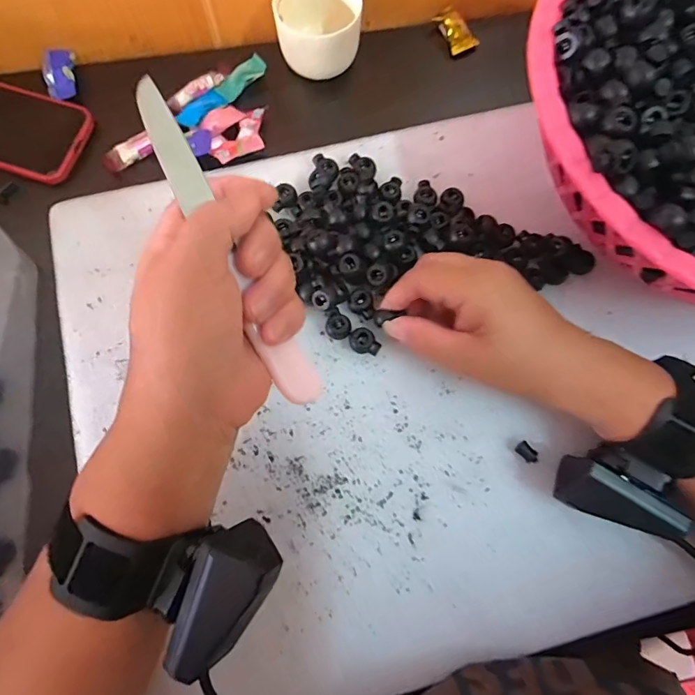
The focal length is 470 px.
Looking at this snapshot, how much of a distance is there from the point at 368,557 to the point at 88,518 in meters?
0.167

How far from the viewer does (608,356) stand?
0.897 feet

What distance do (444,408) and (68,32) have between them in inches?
16.72

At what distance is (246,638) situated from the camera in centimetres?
27.8

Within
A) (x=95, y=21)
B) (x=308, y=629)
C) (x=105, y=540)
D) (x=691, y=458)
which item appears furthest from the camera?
(x=95, y=21)

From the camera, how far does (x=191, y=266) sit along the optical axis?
7.70 inches

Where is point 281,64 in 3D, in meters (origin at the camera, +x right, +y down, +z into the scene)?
(-0.055, -0.238, 0.398)

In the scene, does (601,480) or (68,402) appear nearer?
(601,480)

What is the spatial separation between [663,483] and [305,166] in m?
0.319

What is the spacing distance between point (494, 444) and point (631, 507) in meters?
0.084

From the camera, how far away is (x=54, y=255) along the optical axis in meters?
0.348

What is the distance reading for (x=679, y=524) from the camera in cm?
27.6

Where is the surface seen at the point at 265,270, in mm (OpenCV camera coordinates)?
(-39, -37, 227)

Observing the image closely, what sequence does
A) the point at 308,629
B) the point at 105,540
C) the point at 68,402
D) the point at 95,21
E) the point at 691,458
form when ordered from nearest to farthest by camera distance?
the point at 105,540 < the point at 691,458 < the point at 308,629 < the point at 68,402 < the point at 95,21

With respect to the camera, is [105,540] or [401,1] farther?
[401,1]

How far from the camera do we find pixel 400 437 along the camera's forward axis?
12.48 inches

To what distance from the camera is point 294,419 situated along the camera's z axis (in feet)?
1.047

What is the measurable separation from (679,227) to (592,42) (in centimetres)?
12.6

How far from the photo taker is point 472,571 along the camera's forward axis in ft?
0.979

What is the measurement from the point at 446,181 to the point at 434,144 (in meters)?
0.036

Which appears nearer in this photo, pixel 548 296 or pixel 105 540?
pixel 105 540

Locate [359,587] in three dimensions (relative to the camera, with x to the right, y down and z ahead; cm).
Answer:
(0.7, 14.9, 29.4)

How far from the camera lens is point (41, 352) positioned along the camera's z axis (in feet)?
1.090
